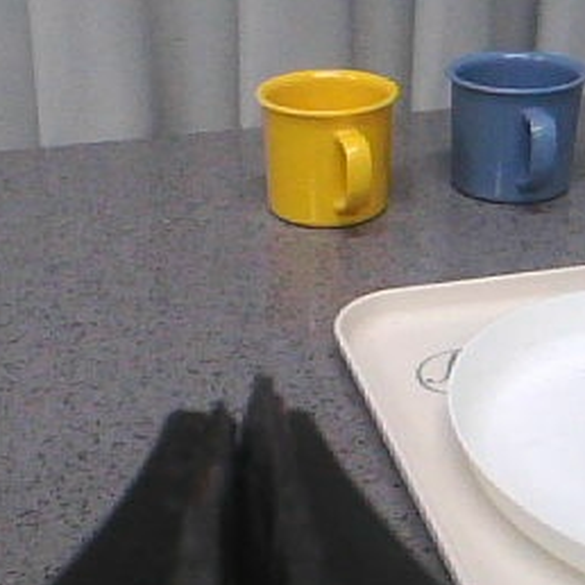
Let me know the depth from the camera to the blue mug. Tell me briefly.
584 mm, roughly.

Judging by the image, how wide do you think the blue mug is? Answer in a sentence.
I'd estimate 65 mm.

